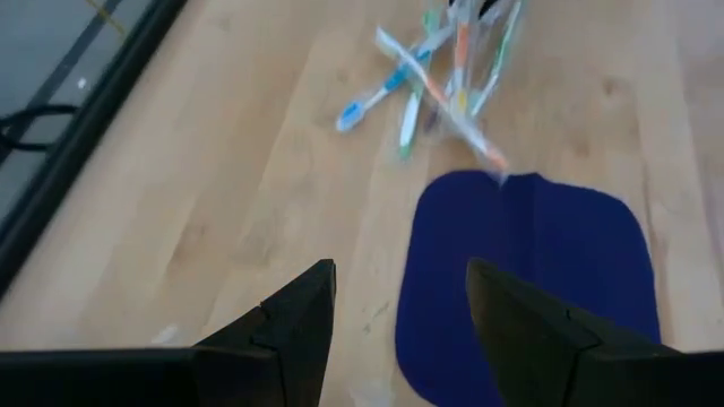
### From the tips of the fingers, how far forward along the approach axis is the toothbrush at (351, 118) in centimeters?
Roughly 25.3 cm.

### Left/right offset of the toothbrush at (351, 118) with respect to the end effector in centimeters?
Approximately 2.4 cm left.

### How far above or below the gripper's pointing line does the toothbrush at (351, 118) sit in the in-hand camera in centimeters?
It's 1.7 cm up.

